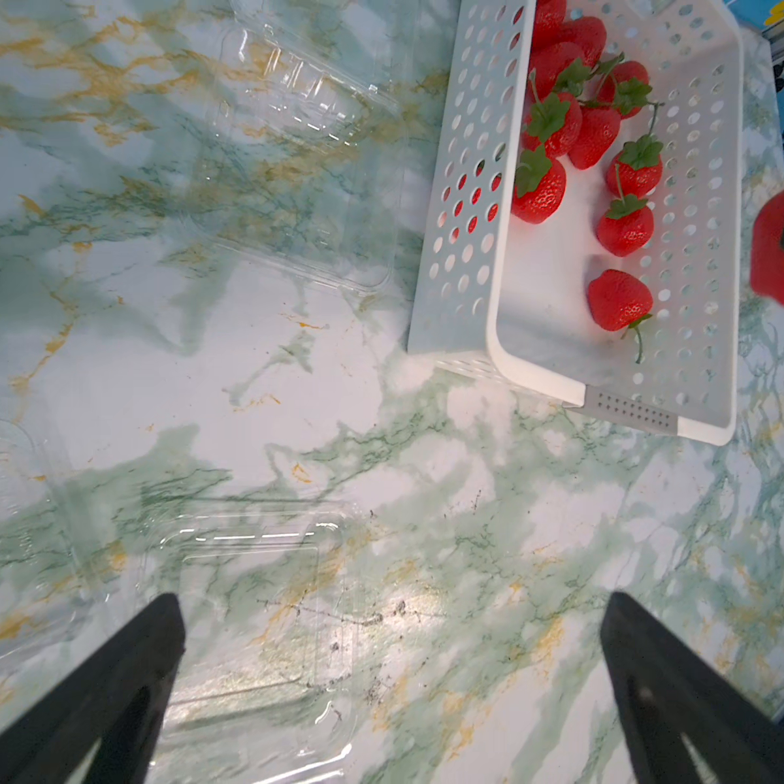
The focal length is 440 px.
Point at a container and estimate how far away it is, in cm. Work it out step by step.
Position in the image: (295, 186)
Edges: (207, 116), (401, 148)
Size in the image = sqrt((401 - 207)**2 + (148 - 116)**2) = 197 px
True size ~ 10.9 cm
Depth = focal length * true size / size in the image = 440 * 10.9 / 197 = 24.3 cm
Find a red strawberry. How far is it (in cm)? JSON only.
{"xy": [600, 121], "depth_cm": 31.3}
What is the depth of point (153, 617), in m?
0.086
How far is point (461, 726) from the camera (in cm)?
26.2
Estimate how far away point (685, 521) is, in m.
0.390
